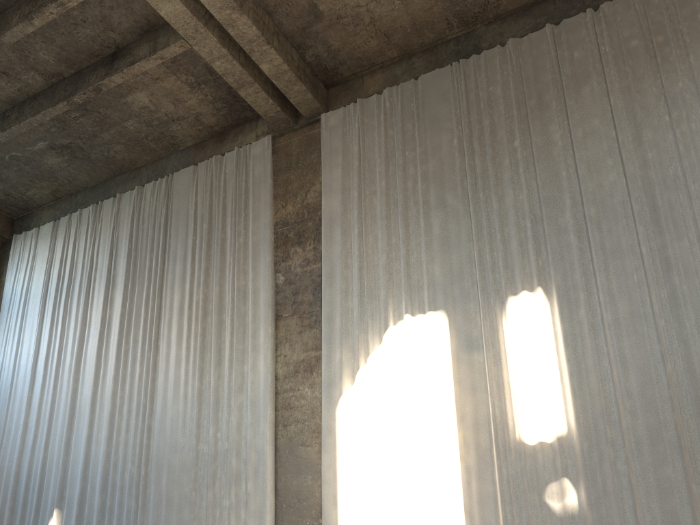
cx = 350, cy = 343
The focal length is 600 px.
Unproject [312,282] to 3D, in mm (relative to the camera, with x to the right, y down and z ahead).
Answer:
(-630, -1032, 10155)

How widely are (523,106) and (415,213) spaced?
222 centimetres

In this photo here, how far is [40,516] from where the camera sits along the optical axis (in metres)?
11.4

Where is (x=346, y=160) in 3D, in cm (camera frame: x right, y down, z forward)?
(-5, -315, 1037)

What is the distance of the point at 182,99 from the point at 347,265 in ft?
16.1

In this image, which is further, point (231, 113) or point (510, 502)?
point (231, 113)

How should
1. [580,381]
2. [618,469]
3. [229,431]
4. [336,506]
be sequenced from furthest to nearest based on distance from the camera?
[229,431], [336,506], [580,381], [618,469]

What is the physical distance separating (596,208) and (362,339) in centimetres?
374

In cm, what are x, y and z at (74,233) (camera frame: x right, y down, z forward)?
(-621, -248, 1353)

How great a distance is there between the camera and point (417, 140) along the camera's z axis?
974 cm

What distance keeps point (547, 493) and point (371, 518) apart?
2.41 m

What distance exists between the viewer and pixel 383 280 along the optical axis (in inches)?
364

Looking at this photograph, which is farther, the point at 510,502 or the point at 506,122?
the point at 506,122

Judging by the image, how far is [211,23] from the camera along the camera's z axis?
9.40 m

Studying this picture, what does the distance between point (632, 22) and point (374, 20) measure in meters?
3.91

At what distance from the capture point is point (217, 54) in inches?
382

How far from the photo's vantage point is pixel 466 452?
795 cm

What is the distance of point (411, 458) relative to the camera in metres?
8.22

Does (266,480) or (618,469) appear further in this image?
(266,480)

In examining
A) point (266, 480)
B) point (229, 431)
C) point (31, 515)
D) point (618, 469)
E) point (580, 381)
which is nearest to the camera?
point (618, 469)

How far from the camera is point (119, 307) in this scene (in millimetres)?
12065

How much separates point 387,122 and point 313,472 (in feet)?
19.4

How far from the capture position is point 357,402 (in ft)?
29.0
